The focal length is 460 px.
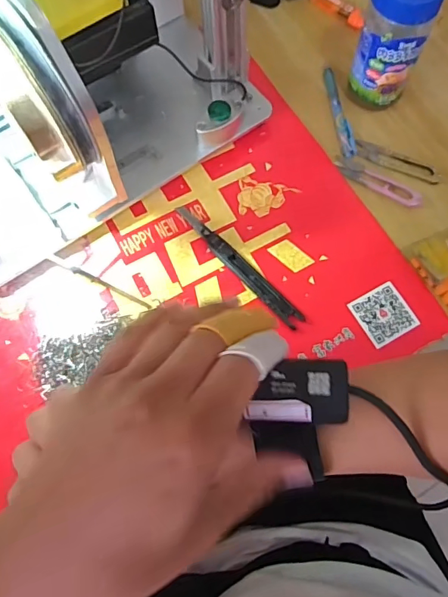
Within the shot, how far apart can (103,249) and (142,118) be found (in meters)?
0.153

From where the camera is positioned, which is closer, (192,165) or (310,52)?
(192,165)

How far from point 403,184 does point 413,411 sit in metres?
0.311

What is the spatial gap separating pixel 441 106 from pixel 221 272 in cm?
32.7

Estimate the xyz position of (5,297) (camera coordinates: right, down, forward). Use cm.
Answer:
(-21.1, -0.1, 45.2)

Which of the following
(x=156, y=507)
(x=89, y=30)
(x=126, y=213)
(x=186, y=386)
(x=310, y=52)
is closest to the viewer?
(x=156, y=507)

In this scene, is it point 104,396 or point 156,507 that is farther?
point 104,396

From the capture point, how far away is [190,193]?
488 mm

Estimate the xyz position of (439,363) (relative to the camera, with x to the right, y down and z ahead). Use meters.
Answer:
(0.118, 0.036, 0.245)

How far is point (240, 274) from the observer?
0.448 metres

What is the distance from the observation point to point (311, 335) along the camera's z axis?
429 millimetres

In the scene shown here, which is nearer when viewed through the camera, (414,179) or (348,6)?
(414,179)

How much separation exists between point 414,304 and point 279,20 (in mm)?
391

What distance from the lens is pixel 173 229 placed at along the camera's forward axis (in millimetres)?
473

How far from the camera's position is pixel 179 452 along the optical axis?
6.97 inches

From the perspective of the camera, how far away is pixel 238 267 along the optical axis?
45.0cm

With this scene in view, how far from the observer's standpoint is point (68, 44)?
0.398m

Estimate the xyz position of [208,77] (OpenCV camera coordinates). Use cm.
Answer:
(-1.5, -22.6, 47.6)

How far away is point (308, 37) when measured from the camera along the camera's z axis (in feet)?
1.842

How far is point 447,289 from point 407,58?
0.767ft

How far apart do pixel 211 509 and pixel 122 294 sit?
284 mm

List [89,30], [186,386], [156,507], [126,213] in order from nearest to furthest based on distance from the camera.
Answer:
[156,507], [186,386], [89,30], [126,213]

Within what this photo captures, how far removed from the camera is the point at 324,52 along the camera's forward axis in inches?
21.64
